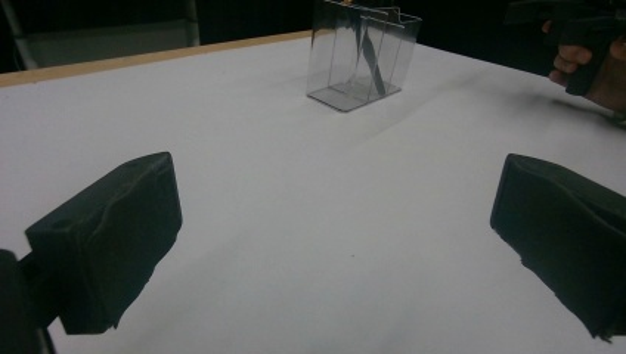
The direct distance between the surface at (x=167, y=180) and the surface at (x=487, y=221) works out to 8.6 inches.
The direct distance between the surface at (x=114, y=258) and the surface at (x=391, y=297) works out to 5.5 inches.
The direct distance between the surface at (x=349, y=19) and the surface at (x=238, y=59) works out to 8.1 inches.
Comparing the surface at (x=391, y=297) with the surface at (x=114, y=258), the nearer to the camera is the surface at (x=114, y=258).
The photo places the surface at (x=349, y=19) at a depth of 11.9 inches.
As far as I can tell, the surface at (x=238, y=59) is 17.8 inches from the camera.
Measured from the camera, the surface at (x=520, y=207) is 3.0 inches away.
